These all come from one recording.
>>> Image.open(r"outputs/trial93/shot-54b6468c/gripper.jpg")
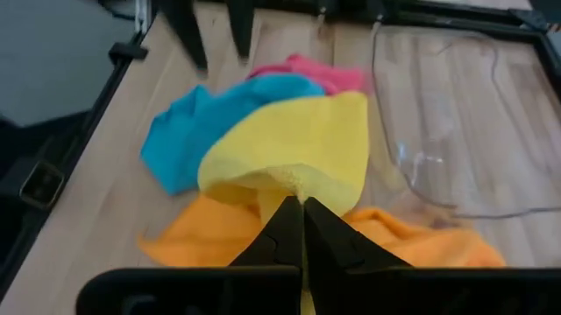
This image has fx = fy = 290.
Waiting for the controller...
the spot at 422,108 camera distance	45.6 cm
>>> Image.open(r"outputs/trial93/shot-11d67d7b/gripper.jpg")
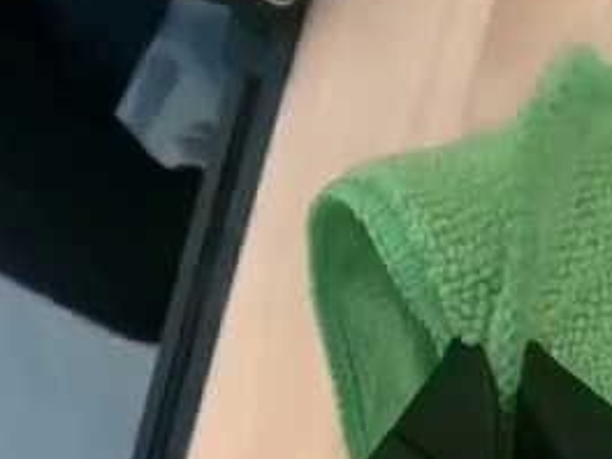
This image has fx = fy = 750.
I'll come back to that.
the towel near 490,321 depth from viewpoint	10.4 cm
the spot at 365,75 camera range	21.5 cm
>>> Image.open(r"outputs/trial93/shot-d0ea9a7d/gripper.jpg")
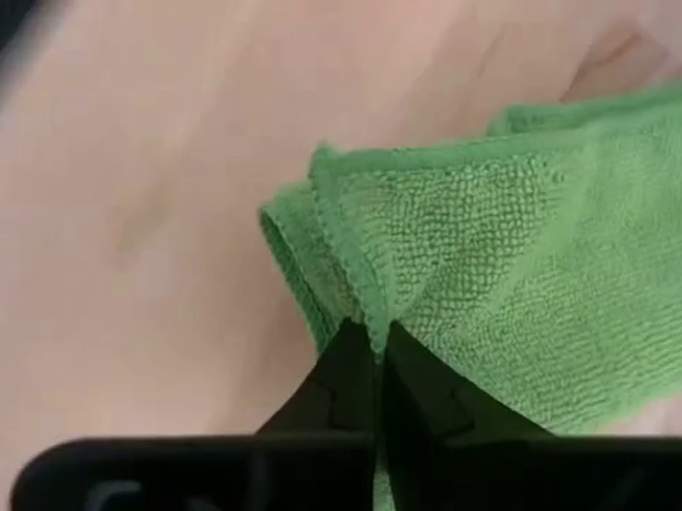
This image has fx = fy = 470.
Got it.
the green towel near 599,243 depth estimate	15.2 cm
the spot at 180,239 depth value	14.2 cm
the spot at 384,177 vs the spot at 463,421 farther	the spot at 384,177
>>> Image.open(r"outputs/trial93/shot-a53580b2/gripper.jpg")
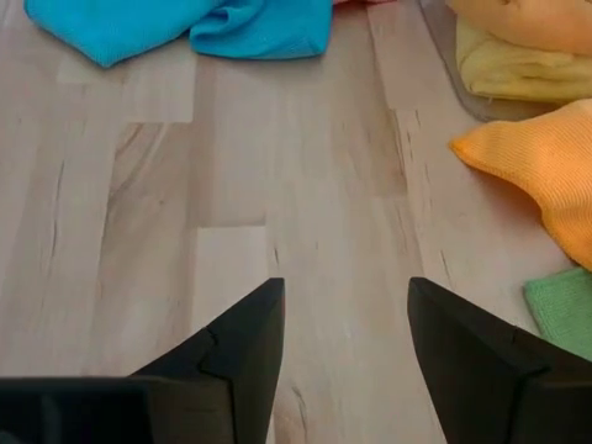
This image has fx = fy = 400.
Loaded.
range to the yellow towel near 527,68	26.1 cm
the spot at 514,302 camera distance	23.2 cm
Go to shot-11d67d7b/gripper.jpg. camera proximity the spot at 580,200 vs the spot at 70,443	the spot at 580,200
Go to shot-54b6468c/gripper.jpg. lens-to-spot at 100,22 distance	50.6 cm
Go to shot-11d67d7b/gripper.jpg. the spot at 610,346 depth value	12.5 cm
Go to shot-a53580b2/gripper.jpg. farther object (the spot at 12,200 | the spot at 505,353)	the spot at 12,200
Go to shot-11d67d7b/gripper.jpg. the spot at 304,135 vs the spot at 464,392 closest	the spot at 464,392
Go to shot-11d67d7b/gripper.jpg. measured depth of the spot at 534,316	11.5 cm
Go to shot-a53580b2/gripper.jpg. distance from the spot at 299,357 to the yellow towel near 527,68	23.9 cm
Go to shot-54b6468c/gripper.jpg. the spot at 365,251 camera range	6.5 cm
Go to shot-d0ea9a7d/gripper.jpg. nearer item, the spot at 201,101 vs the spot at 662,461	the spot at 662,461
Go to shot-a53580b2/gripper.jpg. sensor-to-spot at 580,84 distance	25.9 cm
